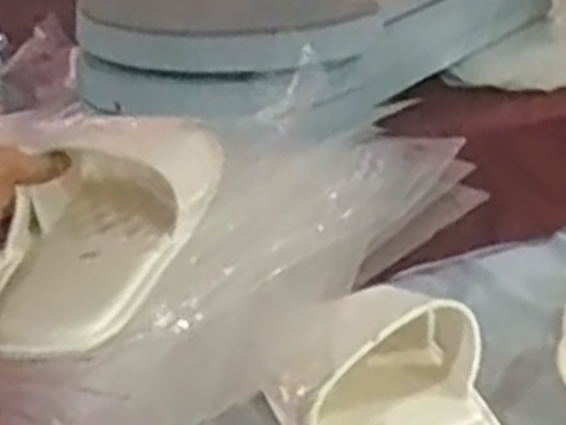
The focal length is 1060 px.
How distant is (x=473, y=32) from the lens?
112.8 centimetres

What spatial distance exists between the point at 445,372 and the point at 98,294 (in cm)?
20.7

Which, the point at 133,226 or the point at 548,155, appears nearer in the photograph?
the point at 133,226

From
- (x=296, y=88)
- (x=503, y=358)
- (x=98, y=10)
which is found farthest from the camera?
(x=98, y=10)

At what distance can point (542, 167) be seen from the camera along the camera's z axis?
90.9cm

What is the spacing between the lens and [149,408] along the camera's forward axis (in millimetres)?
596

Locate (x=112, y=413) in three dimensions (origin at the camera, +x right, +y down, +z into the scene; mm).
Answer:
(-92, 109, 588)

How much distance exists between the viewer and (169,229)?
65.2 cm

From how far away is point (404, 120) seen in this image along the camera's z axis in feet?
2.912

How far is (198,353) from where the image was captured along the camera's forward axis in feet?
2.067

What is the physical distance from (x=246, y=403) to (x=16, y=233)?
7.07 inches

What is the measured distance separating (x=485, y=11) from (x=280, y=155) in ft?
1.612

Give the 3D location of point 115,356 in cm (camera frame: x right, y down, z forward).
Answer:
(-9.1, 7.9, 59.2)

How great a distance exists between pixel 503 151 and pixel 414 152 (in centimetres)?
10.3

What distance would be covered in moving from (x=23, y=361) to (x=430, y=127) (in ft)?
1.471

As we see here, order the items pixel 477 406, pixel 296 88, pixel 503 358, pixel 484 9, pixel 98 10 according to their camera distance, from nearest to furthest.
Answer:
1. pixel 477 406
2. pixel 503 358
3. pixel 296 88
4. pixel 98 10
5. pixel 484 9

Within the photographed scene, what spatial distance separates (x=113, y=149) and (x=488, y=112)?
0.406 m

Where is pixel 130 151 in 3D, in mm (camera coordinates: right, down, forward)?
(-99, -40, 705)

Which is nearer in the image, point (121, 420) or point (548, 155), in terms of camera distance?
point (121, 420)

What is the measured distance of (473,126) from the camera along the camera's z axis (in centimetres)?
94.9

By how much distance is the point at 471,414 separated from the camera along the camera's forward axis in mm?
580

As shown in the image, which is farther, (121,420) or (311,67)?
(311,67)

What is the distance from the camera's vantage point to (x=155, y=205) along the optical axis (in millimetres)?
663
